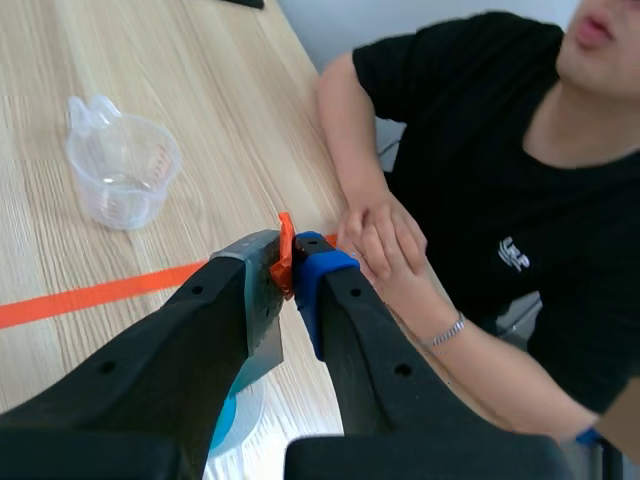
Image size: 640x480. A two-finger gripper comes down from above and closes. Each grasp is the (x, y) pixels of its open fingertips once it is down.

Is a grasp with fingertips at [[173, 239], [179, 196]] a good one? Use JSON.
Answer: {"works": false, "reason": "finger_hits_object"}

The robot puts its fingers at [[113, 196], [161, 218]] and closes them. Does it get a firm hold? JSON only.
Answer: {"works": false, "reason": "slips"}

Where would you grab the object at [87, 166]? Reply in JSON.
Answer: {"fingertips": [[129, 231], [138, 187]]}

